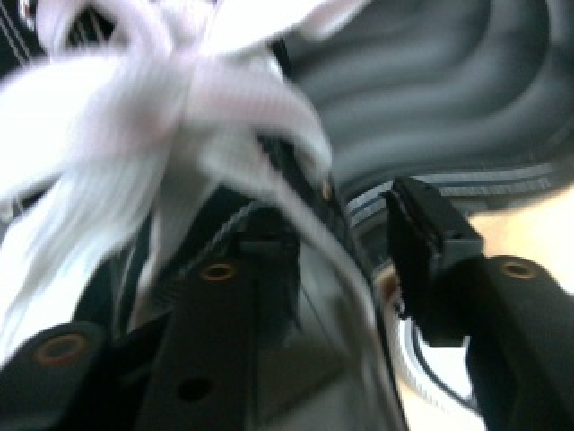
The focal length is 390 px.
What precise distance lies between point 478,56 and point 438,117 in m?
0.032

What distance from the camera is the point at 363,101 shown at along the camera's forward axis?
0.564ft

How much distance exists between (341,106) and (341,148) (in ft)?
0.059

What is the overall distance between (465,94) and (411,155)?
37mm

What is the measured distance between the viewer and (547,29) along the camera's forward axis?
16.3 cm

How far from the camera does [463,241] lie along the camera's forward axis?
0.076 metres

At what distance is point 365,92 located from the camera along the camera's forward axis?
6.72 inches

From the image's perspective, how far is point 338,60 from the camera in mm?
165

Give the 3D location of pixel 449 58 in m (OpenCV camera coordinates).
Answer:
(0.072, -0.070, 0.167)

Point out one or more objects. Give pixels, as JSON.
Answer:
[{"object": "black shoe", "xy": [207, 223]}]

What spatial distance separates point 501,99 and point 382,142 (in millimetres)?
57

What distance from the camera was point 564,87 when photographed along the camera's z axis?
164 mm

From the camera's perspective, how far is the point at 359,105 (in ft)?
0.564

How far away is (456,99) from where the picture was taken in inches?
6.71

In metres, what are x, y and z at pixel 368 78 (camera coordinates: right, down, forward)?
(0.036, -0.060, 0.169)
